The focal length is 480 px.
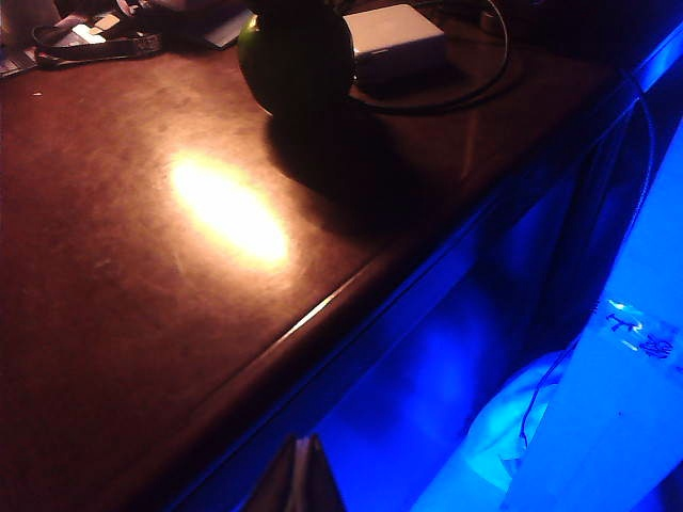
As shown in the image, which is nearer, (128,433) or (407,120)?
(128,433)

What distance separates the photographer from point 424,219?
27.2 cm

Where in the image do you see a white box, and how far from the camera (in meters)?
(394,38), 0.386 meters

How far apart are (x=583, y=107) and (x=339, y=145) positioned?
18.1 centimetres

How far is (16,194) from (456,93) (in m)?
0.316

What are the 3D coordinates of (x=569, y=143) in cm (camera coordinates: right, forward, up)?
(16.0, 35.2, 8.0)

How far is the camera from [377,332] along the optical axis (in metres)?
0.247

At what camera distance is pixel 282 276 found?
0.244m

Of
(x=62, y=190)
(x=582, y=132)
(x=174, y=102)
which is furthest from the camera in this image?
(x=174, y=102)

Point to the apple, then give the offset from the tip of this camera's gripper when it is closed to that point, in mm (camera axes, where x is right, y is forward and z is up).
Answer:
(298, 62), offset (-23, 215, 160)

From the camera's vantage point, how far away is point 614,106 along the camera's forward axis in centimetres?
38.3

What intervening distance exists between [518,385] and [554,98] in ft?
1.972

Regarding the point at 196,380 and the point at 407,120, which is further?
the point at 407,120

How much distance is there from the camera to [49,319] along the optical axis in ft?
0.768

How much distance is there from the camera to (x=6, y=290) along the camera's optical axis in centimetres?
25.1

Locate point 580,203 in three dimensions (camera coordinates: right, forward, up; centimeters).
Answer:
(36.5, 76.5, 8.0)

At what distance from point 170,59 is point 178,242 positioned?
0.276 metres

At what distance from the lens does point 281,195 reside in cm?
29.5

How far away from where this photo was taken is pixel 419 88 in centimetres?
38.4
